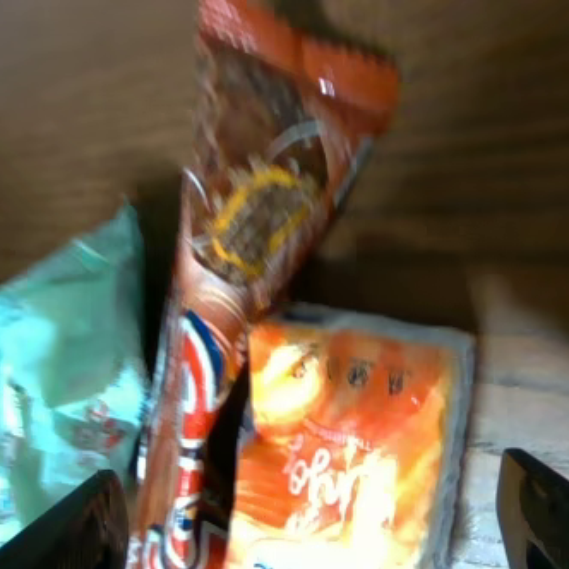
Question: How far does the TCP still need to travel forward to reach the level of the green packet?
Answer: 1.7 inches

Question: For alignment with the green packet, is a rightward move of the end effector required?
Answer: No

